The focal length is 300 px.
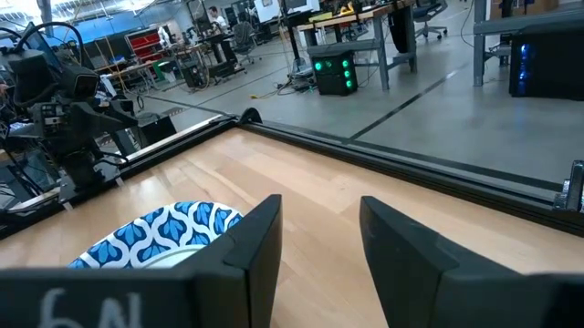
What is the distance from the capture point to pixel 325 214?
392 mm

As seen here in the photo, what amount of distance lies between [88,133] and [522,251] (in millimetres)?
651

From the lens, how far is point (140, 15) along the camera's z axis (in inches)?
190.20

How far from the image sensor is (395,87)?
3.736 meters

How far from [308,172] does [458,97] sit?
120.68 inches

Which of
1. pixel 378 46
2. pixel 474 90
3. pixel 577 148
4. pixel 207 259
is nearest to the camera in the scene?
pixel 207 259

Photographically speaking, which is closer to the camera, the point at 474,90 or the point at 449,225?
the point at 449,225

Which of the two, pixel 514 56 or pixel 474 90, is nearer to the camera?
pixel 514 56

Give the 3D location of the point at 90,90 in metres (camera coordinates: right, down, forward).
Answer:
(-0.371, -0.135, 0.537)

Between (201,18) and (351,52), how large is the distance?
288.6cm

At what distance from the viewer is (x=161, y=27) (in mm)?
4863

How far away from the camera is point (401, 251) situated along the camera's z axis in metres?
0.074

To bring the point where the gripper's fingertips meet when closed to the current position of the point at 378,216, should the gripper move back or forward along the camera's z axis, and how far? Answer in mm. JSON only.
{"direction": "back", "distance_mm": 22}

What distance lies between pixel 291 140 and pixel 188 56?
550.0cm

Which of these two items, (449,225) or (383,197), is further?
(383,197)

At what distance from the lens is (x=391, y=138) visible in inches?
99.30

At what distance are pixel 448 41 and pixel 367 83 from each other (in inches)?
62.17

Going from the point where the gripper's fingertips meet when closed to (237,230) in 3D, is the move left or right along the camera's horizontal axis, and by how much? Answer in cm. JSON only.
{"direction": "left", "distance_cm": 2.5}

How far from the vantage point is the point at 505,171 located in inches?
69.07

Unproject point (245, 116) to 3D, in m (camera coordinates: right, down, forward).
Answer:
(-0.122, -0.126, 0.779)

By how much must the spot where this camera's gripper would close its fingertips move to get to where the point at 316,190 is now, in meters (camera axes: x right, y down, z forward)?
(0.025, 0.022, 0.336)

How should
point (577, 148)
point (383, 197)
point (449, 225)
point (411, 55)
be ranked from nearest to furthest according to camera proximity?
1. point (449, 225)
2. point (383, 197)
3. point (577, 148)
4. point (411, 55)

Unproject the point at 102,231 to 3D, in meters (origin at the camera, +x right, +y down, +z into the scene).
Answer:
(-0.324, 0.116, 0.500)

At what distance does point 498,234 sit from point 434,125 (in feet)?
8.320

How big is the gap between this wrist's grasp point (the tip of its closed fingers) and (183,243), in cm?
22.5

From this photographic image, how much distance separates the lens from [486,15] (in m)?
2.942

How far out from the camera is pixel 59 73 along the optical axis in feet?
1.708
